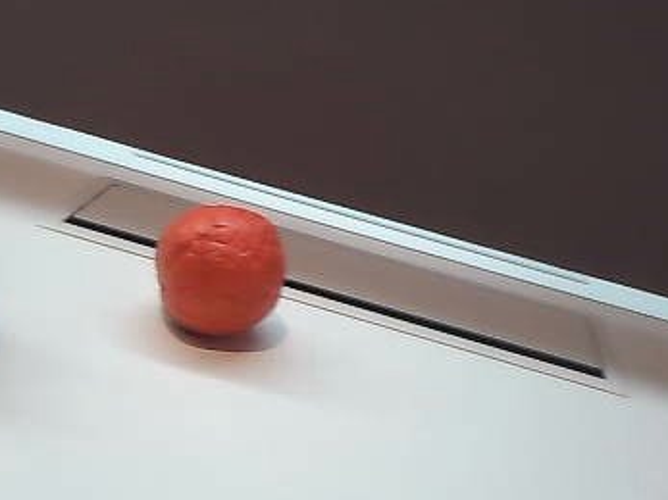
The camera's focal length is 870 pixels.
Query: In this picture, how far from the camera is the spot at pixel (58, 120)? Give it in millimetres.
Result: 682 millimetres
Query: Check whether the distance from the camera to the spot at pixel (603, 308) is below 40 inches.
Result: yes
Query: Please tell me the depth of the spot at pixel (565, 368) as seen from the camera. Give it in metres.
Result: 0.560 metres
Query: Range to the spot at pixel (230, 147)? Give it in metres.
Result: 0.670 metres
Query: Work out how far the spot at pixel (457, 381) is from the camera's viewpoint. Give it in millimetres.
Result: 505 millimetres
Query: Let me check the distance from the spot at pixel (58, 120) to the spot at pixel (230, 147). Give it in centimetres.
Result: 13.8 centimetres
